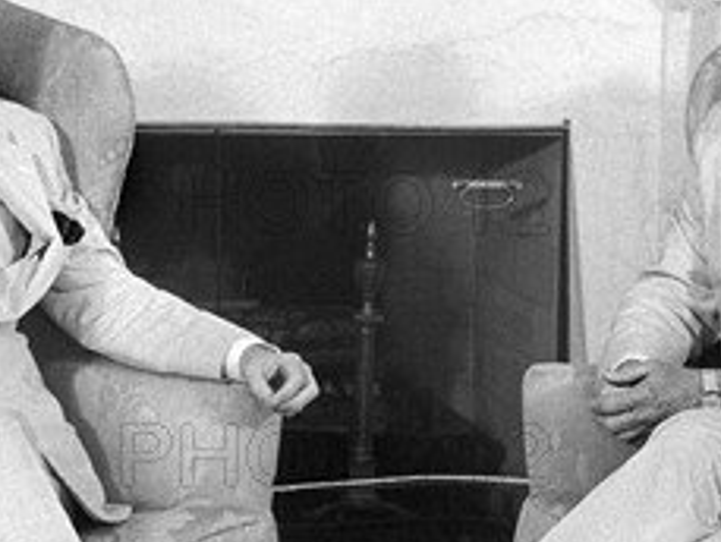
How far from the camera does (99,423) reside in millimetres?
3722

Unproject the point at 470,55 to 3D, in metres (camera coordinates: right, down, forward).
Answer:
(0.20, -0.40, 5.02)

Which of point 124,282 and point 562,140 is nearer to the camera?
point 124,282

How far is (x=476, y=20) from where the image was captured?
501 cm

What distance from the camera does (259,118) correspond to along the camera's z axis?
499cm

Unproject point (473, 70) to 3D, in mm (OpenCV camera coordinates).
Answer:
(210, -371, 5027)

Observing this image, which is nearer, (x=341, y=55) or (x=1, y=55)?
(x=1, y=55)

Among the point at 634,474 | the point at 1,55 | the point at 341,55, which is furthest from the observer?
the point at 341,55

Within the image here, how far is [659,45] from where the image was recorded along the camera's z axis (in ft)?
16.5

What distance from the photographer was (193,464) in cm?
363

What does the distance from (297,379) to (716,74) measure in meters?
0.88

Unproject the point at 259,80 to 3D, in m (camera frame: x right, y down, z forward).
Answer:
(-0.18, -0.35, 4.97)

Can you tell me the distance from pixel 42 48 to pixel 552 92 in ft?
4.34

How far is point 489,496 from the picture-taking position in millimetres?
4771

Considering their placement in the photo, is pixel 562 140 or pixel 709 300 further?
pixel 562 140

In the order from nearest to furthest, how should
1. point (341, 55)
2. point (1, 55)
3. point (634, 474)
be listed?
point (634, 474) < point (1, 55) < point (341, 55)

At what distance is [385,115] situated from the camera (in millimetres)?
5014

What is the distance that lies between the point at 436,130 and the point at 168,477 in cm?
151

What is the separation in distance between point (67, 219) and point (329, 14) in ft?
4.27

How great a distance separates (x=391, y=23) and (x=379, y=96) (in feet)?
0.44

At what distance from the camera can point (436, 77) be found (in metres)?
5.02

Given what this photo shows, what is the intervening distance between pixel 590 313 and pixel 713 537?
1706 millimetres

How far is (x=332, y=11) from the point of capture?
4965mm
